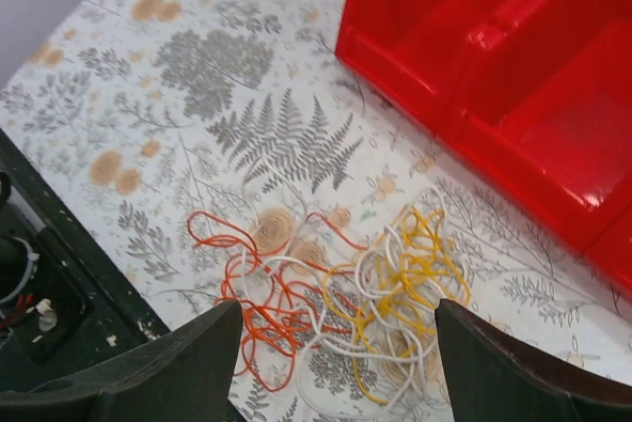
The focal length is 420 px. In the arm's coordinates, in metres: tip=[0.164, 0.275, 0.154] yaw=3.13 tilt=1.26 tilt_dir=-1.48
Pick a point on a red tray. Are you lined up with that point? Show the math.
Red tray: at (553, 91)
Spot straight below the gripper: (406, 358)
Error right in the picture: about 0.118 m
Error up in the picture: about 0.183 m
Picture right, in the arm's axes = (cos(yaw), sin(yaw)) = (cos(3.13), sin(3.13)) = (-1.000, 0.012)
Picture up, in the arm's axes = (-sin(yaw), cos(yaw)) = (-0.012, -1.000)
Move = error right * picture right + error up * picture up = 0.118 * (-1.000, 0.012) + 0.183 * (-0.012, -1.000) = (-0.120, -0.182) m
Target = tip + move = (0.164, 0.275) + (-0.120, -0.182) = (0.044, 0.093) m
Length of the move = sqrt((-0.120)^2 + (-0.182)^2) = 0.218 m
Lined up (within 0.02 m)? 0.218 >= 0.02, so no
